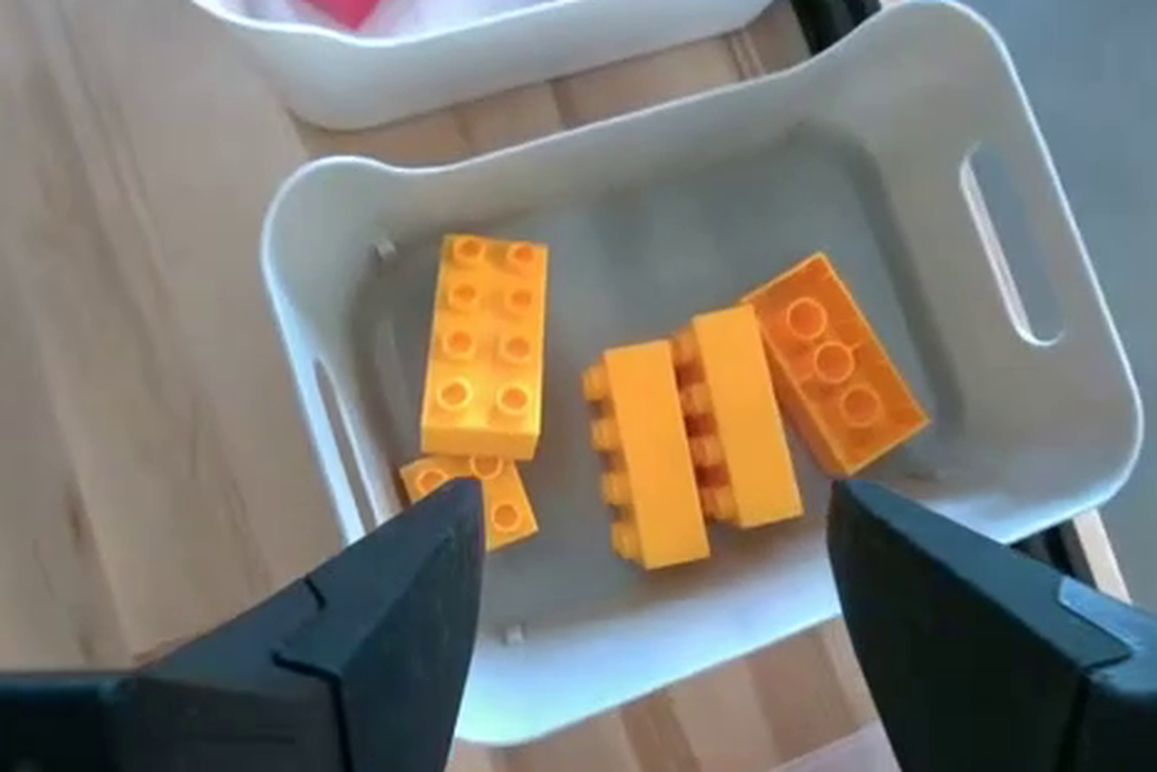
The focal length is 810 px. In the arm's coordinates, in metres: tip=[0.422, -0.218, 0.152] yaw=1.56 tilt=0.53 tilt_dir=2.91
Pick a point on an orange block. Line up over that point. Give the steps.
Orange block: pixel (505, 522)
Where the gripper would land: (560, 502)
Offset right in the image ≈ -0.018 m
Offset up in the image ≈ -0.005 m
Image right, in the arm's axes = (cos(yaw), sin(yaw)) = (cos(1.56), sin(1.56)) = (0.011, 1.000)
Image up, in the arm's axes = (-sin(yaw), cos(yaw)) = (-1.000, 0.011)
Move = offset right × image right + offset up × image up = -0.018 × (0.011, 1.000) + (-0.005) × (-1.000, 0.011) = (0.005, -0.018) m
Target = tip + move = (0.422, -0.218) + (0.005, -0.018) = (0.427, -0.236) m
Length of the move = √(0.005² + (-0.018)²) = 0.019 m
Lined up to begin with (within 0.02 m)? 0.019 < 0.02, so yes
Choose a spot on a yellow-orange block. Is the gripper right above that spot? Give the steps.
Yellow-orange block: pixel (857, 415)
Where the gripper would land: (560, 502)
Offset right in the image ≈ 0.093 m
Offset up in the image ≈ 0.028 m
Image right, in the arm's axes = (cos(yaw), sin(yaw)) = (cos(1.56), sin(1.56)) = (0.011, 1.000)
Image up, in the arm's axes = (-sin(yaw), cos(yaw)) = (-1.000, 0.011)
Move = offset right × image right + offset up × image up = 0.093 × (0.011, 1.000) + 0.028 × (-1.000, 0.011) = (-0.027, 0.093) m
Target = tip + move = (0.422, -0.218) + (-0.027, 0.093) = (0.395, -0.125) m
Length of the move = √((-0.027)² + 0.093²) = 0.097 m
Lined up (within 0.02 m)? 0.097 ≥ 0.02, so no
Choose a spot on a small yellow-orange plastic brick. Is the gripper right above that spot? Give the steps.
Small yellow-orange plastic brick: pixel (631, 390)
Where the gripper would land: (560, 502)
Offset right in the image ≈ 0.018 m
Offset up in the image ≈ 0.033 m
Image right, in the arm's axes = (cos(yaw), sin(yaw)) = (cos(1.56), sin(1.56)) = (0.011, 1.000)
Image up, in the arm's axes = (-sin(yaw), cos(yaw)) = (-1.000, 0.011)
Move = offset right × image right + offset up × image up = 0.018 × (0.011, 1.000) + 0.033 × (-1.000, 0.011) = (-0.033, 0.018) m
Target = tip + move = (0.422, -0.218) + (-0.033, 0.018) = (0.389, -0.200) m
Length of the move = √((-0.033)² + 0.018²) = 0.038 m
Lined up (within 0.02 m)? 0.038 ≥ 0.02, so no
